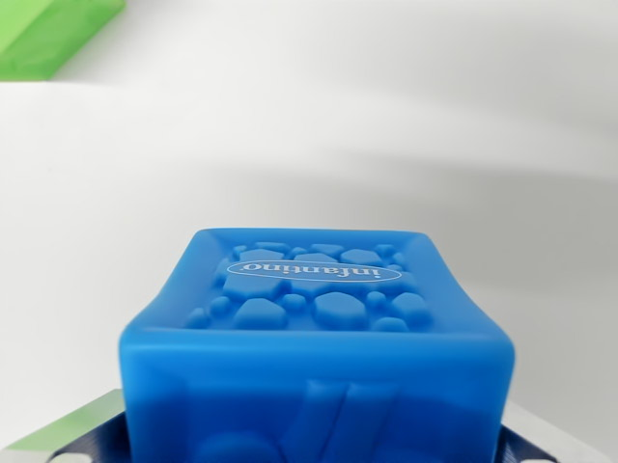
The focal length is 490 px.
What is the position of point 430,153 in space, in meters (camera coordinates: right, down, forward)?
(0.054, -0.038, 0.233)

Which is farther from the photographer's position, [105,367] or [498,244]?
[105,367]

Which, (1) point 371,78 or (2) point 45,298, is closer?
(1) point 371,78

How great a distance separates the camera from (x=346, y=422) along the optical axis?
0.238 ft

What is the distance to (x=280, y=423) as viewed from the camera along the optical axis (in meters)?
0.07

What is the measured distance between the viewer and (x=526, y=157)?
23.3 centimetres

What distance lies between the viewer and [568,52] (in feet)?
0.72

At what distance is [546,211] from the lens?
24.1cm

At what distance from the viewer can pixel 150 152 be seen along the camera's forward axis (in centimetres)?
23.3

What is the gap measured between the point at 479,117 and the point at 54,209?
209 mm

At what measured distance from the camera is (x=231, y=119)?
229 mm

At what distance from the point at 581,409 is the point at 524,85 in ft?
0.59

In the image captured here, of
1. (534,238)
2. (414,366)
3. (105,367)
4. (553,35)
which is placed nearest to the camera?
(414,366)

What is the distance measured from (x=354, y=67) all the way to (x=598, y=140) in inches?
4.69

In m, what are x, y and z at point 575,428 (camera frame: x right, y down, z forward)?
(0.144, 0.110, 0.276)

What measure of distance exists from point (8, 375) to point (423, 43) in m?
0.27

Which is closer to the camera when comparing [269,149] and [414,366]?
[414,366]

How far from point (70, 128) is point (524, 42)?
8.29 inches

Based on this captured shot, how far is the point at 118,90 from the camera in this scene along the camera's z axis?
0.740 ft

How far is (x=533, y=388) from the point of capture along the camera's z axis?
0.881 feet

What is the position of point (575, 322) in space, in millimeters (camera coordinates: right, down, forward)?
(135, 47, 257)

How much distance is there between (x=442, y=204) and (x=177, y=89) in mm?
137

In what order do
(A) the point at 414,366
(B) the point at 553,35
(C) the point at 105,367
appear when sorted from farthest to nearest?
1. (C) the point at 105,367
2. (B) the point at 553,35
3. (A) the point at 414,366
